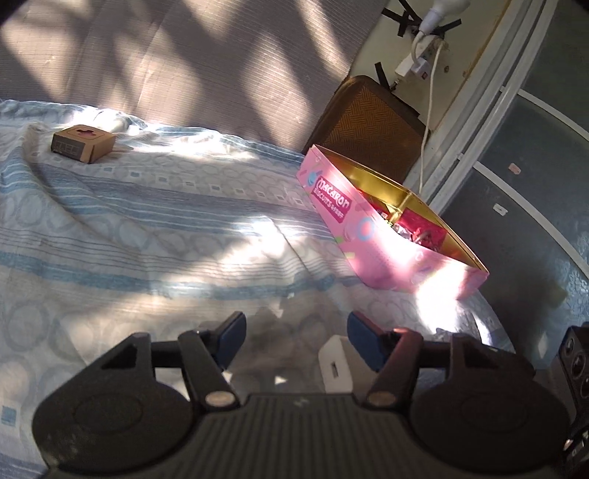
Operator: Tell me if the point at (125, 266) is farther away than the point at (259, 268). Write 1 for yes and 0 for no.
Robot: 0
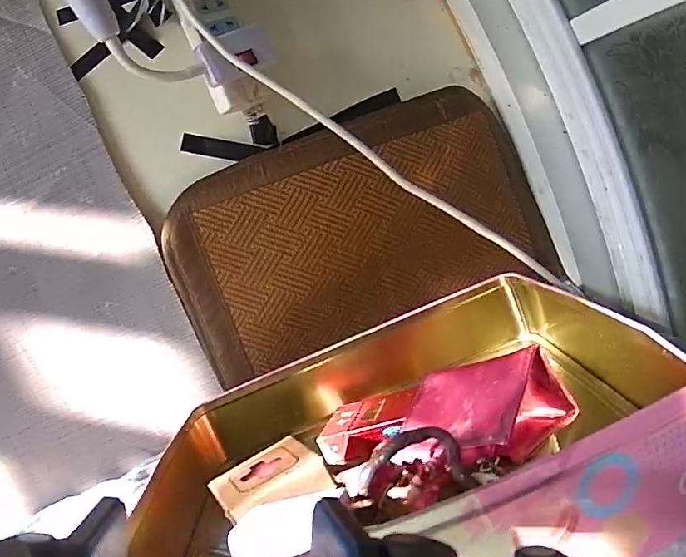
Operator: Tell me if the point at (388, 184) is farther away than the point at (177, 476). Write 1 for yes and 0 for no.
Robot: 1
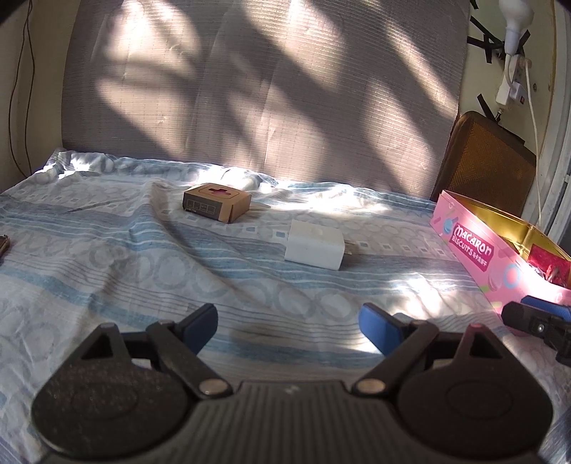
Operator: Tell me if the point at (240, 251) is farther away than the point at (197, 120). Write 1 for yes and 0 for no.
Robot: 0
